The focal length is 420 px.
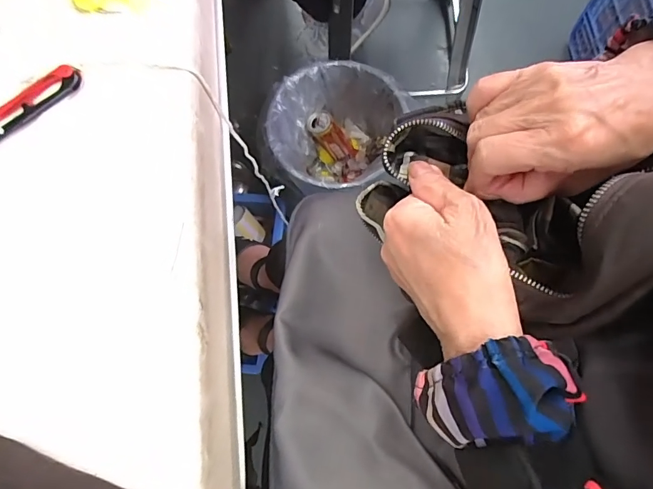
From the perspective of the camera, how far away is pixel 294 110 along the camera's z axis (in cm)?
81.0

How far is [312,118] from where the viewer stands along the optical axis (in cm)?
84.3

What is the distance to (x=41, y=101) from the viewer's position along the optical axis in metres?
0.292

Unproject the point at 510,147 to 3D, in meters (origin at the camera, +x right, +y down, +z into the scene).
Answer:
(0.092, -0.048, 0.206)

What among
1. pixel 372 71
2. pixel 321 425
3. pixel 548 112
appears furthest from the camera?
pixel 372 71

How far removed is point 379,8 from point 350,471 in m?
0.864

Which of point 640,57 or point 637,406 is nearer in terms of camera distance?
point 640,57

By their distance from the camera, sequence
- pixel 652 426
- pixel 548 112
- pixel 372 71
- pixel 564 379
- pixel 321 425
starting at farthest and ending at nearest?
pixel 372 71 → pixel 321 425 → pixel 652 426 → pixel 548 112 → pixel 564 379

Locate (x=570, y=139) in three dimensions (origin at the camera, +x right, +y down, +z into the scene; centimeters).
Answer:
(11.4, -4.9, 19.0)

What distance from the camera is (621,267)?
0.175 metres

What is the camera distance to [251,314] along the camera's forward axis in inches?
29.60

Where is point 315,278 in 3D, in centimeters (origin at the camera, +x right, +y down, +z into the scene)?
(-0.9, 3.2, 39.2)

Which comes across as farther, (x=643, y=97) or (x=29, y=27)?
(x=29, y=27)

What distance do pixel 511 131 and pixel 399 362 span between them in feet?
0.841

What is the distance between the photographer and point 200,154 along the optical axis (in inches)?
11.39

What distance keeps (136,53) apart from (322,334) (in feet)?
0.871

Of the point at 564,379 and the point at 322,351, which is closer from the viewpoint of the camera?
the point at 564,379

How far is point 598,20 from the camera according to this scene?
2.970 ft

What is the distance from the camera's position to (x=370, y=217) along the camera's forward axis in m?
0.299

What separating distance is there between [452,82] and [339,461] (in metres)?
0.859

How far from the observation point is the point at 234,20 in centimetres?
109.3

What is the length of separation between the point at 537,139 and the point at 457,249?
66 millimetres

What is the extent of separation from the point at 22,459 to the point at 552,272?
12.03 inches
